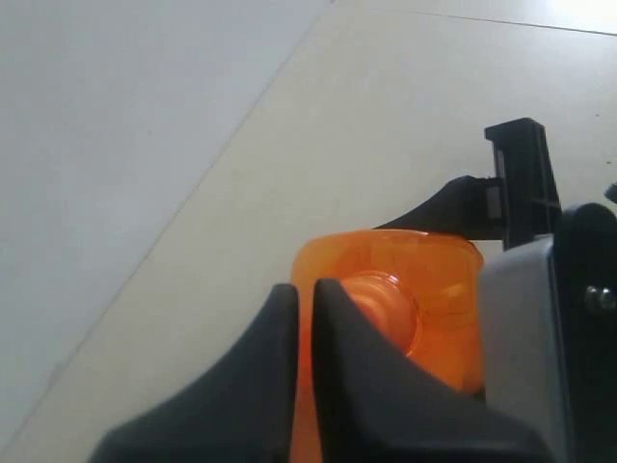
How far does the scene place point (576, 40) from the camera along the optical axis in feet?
1.825

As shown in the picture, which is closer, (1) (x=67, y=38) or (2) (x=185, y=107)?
(1) (x=67, y=38)

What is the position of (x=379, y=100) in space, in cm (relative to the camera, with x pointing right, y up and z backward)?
(8.5, 12.6, -54.9)

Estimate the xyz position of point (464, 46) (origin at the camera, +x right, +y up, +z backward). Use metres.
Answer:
(0.192, 0.198, -0.579)

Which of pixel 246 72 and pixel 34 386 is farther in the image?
pixel 246 72

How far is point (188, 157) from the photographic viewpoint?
51.4cm

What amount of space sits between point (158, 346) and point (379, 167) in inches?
10.77

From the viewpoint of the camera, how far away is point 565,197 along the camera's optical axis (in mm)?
441

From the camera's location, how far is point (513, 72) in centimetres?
54.2

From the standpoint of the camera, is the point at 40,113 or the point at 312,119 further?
the point at 312,119

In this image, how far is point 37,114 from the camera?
33.9 cm

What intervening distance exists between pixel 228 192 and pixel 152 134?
0.097 metres

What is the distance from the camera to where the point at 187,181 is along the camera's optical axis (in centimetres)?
51.9

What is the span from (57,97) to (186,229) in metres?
0.179

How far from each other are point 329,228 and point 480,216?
0.228m

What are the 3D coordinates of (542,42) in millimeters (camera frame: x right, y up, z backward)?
(277, 196, -563)

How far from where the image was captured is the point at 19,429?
39.6 cm

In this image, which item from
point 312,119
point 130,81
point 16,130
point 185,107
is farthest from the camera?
point 312,119

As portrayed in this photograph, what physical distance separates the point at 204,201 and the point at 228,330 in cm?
14.9

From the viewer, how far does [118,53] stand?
388 mm

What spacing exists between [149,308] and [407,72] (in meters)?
0.389

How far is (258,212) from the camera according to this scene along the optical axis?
0.483 metres

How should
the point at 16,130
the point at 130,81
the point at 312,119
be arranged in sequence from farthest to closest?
the point at 312,119
the point at 130,81
the point at 16,130
